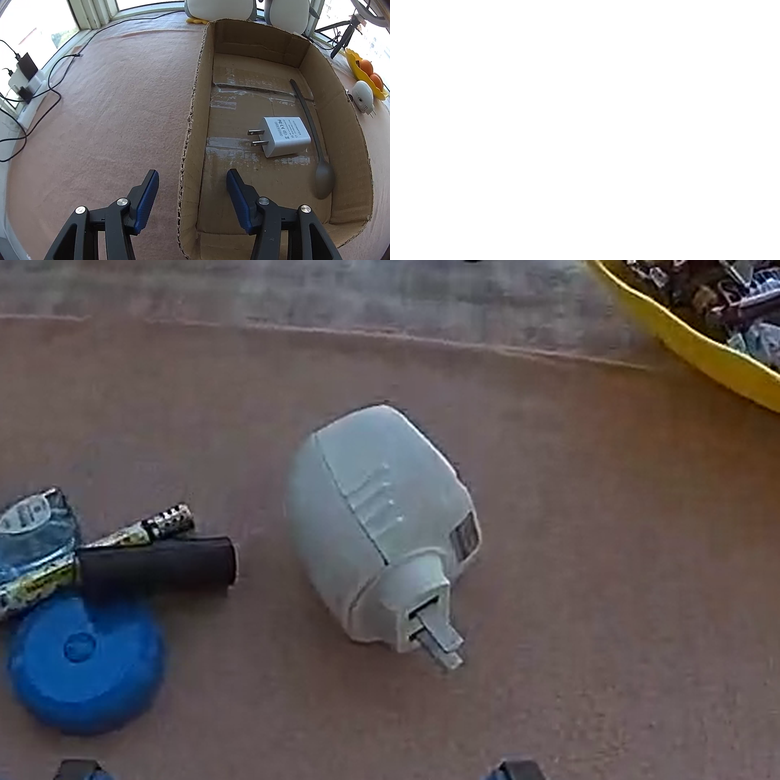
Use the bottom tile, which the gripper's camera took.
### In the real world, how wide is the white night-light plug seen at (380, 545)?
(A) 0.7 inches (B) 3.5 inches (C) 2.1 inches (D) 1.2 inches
C

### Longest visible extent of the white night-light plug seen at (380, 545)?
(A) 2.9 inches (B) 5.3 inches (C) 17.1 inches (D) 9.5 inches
A

